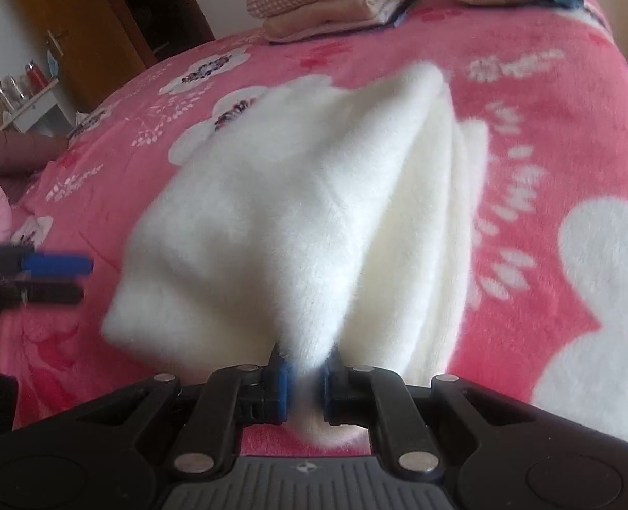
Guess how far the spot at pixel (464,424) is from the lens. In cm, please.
6.8 cm
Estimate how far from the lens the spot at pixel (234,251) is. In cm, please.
16.0 cm
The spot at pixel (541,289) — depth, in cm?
18.2 cm
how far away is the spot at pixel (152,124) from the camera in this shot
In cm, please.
61.9 cm
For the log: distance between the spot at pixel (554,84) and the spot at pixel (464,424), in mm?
368 mm
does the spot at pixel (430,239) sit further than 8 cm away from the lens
yes
